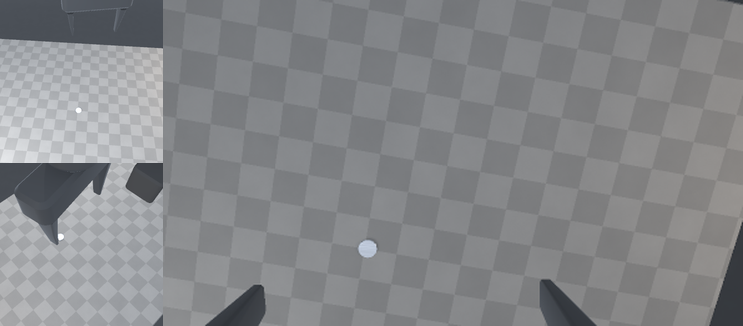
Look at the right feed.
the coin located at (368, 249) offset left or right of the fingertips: Left 5.0 centimetres
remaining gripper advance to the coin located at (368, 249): 24.1 centimetres
